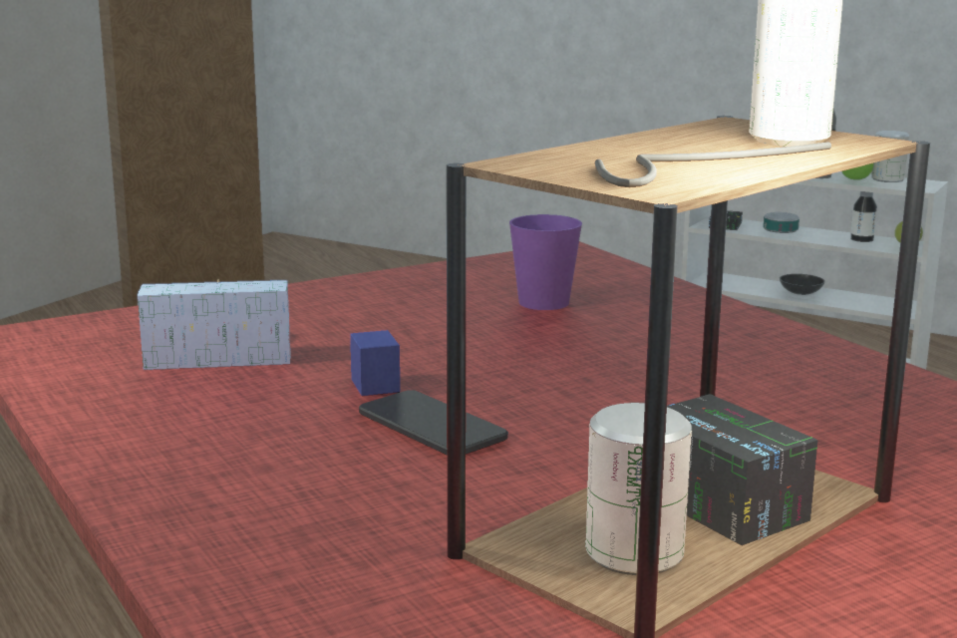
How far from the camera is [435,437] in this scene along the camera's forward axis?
118.6cm

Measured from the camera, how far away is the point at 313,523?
3.397ft

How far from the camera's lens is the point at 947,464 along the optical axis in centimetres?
115.5

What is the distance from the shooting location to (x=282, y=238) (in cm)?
550.6

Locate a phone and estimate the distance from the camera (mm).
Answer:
[429, 421], 1224 mm

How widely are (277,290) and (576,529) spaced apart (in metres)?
0.503

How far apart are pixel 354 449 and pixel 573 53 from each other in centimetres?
371.2

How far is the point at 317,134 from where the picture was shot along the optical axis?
537.2cm

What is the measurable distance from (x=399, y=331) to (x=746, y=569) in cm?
65.3

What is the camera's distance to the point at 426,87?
5.049 meters

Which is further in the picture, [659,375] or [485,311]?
[485,311]

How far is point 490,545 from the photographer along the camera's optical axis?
98.7cm

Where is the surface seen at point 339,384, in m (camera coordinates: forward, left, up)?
(1.341, 0.145, -0.068)

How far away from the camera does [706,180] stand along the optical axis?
846 millimetres

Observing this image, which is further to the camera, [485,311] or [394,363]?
[485,311]

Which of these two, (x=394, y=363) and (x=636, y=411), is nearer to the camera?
(x=636, y=411)

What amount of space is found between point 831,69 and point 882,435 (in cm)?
30.9

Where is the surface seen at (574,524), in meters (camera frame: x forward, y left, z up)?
(1.022, -0.076, -0.164)
